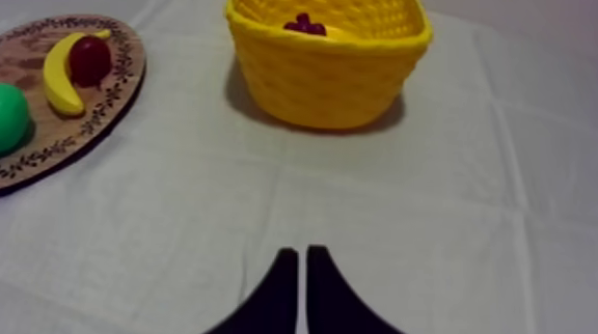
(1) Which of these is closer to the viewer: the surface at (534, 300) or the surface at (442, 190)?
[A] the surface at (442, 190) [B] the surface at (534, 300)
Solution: B
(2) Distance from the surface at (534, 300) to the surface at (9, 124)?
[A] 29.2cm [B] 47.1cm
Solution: B
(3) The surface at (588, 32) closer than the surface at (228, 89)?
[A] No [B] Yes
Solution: A
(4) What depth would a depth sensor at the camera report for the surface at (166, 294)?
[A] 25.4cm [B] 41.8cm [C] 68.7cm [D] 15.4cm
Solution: A
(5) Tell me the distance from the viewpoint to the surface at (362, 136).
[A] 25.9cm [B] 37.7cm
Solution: B
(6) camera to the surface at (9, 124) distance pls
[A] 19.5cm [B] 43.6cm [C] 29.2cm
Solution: C
